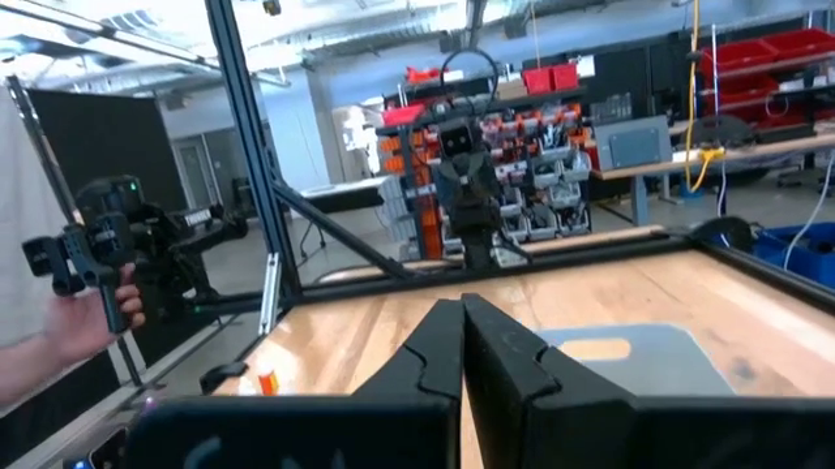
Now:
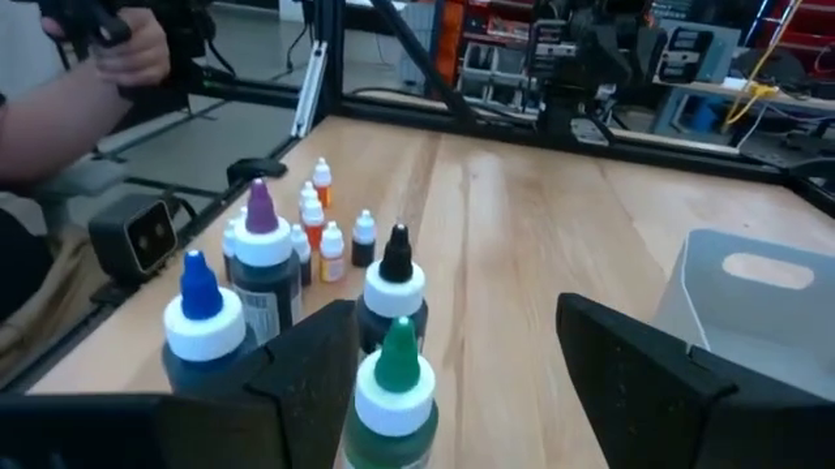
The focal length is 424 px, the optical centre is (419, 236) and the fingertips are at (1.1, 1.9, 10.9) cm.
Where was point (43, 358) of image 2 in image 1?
out of view
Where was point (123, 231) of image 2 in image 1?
[87, 460]
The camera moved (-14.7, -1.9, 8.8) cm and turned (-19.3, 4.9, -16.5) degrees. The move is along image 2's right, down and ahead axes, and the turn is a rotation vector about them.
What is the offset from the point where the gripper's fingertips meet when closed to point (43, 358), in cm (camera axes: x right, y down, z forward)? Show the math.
Same point in image 1: out of view, so can't triangulate
Depth by eye ≈ 23.9 cm
Right of the camera ≈ -21.5 cm
Down from the camera ≈ 7.0 cm
Offset = (right, down, depth) - fingertips = (-21.5, 7.0, 23.9) - (1.1, 1.9, 10.9) = (-22.6, 5.1, 13.0) cm
Between the fingers? no
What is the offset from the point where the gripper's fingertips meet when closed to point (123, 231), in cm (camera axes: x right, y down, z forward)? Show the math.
Same point in image 1: (87, 460)
Lens distortion: small
Without the rotation = (87, 460) rotated by (19.3, -4.9, 16.5) degrees = (23, 208)
Shift in x = 23 - 123 = -100 px
Pixels from centre = 23 - 419 = -396 px
Depth = (focal length × move right - pixels from centre × move ahead) / shift = (424 × (-14.7) - (-396) × 8.8) / (-100) = (-6232.8 - (-3484.8)) / (-100) = -2748 / (-100) = 27.5 cm
Right of the camera ≈ -19.5 cm
Down from the camera ≈ -0.4 cm
Offset = (right, down, depth) - fingertips = (-19.5, -0.4, 27.5) - (1.1, 1.9, 10.9) = (-20.6, -2.3, 16.6) cm
Between the fingers? no
